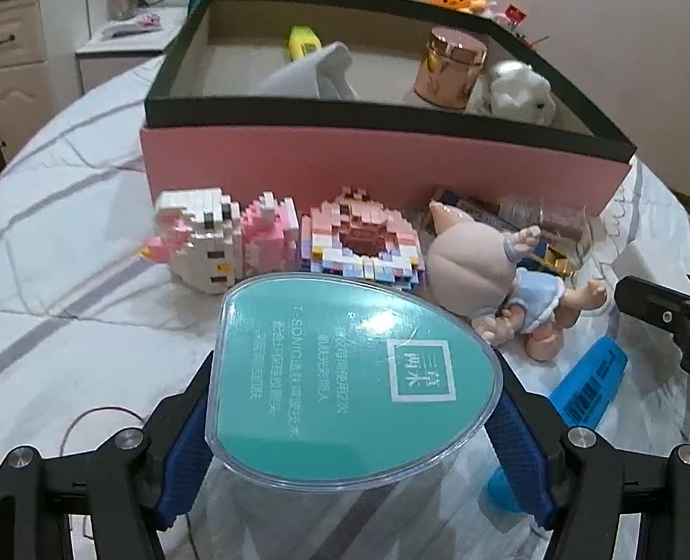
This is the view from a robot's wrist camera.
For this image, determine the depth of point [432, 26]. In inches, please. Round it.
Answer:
13
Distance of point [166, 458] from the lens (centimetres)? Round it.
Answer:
7
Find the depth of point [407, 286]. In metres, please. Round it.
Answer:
0.15
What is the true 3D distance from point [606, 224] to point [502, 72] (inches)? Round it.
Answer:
6
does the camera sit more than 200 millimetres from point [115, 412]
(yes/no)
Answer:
no
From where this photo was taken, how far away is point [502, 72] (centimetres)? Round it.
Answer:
27
